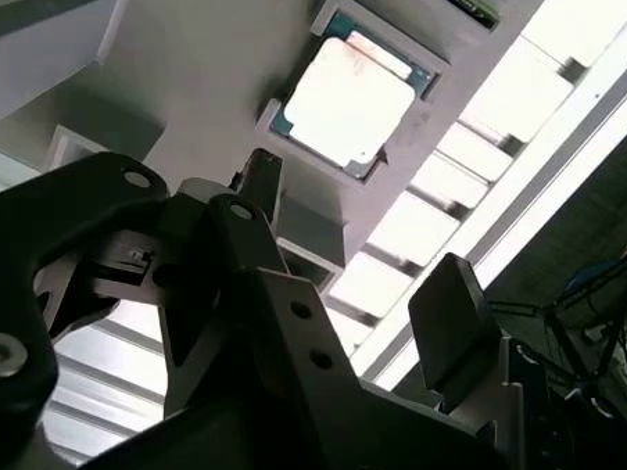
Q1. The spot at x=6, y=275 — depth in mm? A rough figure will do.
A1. 75 mm

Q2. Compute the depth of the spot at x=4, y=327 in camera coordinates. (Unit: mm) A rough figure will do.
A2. 68 mm

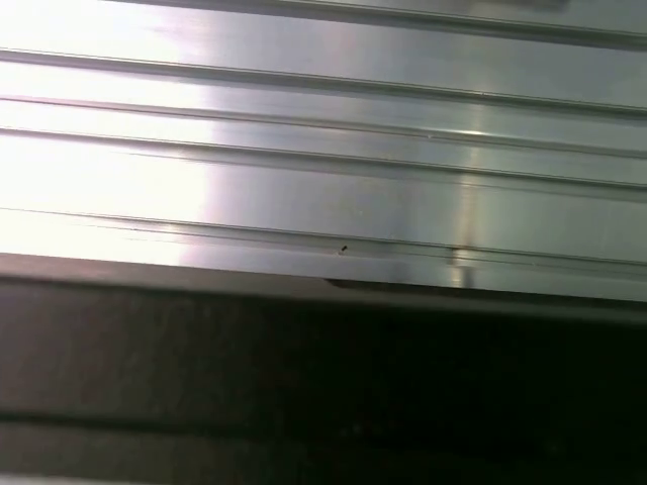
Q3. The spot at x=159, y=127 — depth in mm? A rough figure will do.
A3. 199 mm

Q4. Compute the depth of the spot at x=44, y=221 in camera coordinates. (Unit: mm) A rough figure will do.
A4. 210 mm

